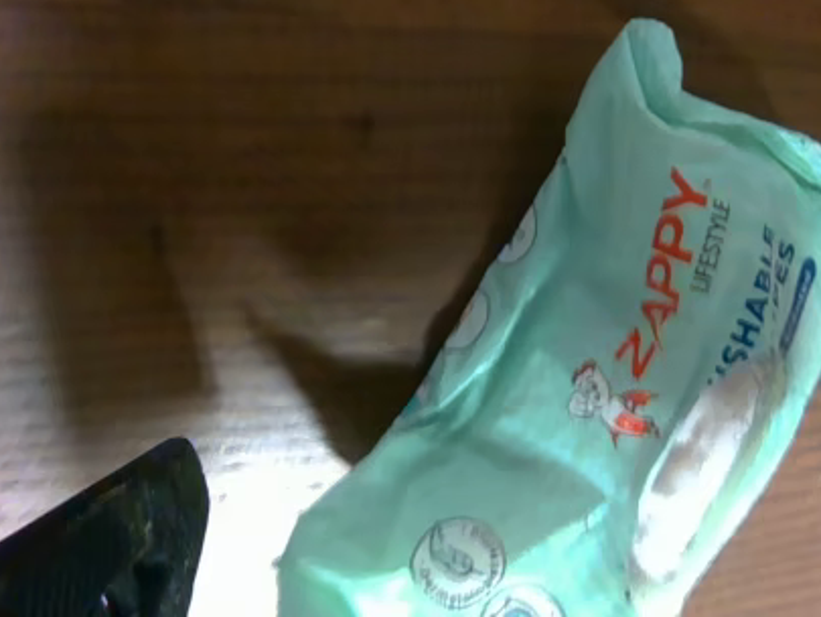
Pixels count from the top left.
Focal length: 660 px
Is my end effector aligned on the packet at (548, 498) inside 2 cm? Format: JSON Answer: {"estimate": true}
